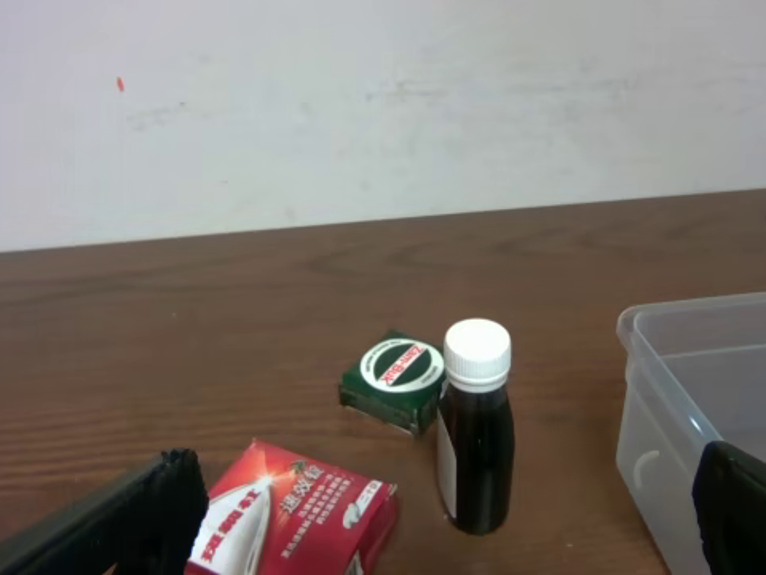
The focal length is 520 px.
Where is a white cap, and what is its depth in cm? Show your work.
Location: (476, 345)
Edges: (477, 318), (477, 392)
Span in the image = 392 - 318 = 74 px
True span: about 3.3 cm
Distance = focal length * true span / span in the image = 520 * 3.3 / 74 = 23.2 cm
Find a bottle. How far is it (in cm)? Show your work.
Location: (473, 417)
Edges: (438, 427), (513, 427)
Span in the image = 513 - 438 = 75 px
True span: about 3.6 cm
Distance = focal length * true span / span in the image = 520 * 3.6 / 75 = 25.0 cm
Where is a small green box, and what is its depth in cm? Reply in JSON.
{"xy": [391, 384], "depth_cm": 33.5}
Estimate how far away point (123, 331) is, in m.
0.438
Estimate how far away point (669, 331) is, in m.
0.255
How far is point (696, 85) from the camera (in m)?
0.581
